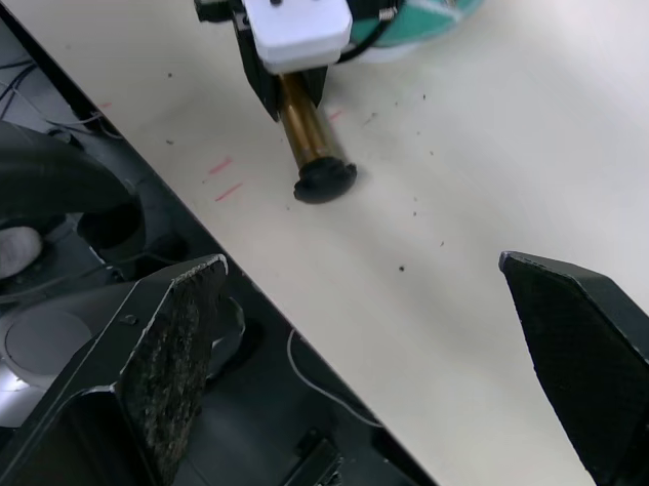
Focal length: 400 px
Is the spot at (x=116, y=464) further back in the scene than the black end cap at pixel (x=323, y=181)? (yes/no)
No
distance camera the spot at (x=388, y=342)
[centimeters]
27.2
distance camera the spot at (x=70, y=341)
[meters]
0.326
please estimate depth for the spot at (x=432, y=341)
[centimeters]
27.1
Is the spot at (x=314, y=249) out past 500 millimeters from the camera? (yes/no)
No
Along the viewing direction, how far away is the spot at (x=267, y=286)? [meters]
0.274
